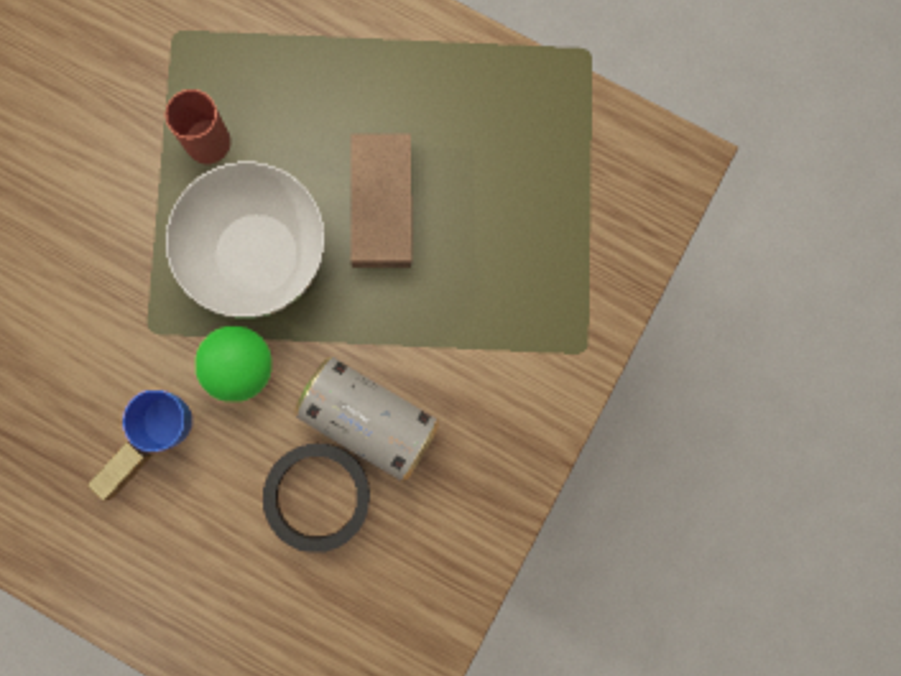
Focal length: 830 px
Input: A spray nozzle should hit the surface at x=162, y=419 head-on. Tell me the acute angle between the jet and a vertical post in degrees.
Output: 1°.
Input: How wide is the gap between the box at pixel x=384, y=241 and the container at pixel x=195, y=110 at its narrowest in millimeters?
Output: 123 millimeters.
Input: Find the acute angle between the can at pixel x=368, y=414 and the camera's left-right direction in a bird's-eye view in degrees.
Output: 30°.
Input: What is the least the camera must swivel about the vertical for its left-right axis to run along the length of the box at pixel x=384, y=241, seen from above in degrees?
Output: 89°.
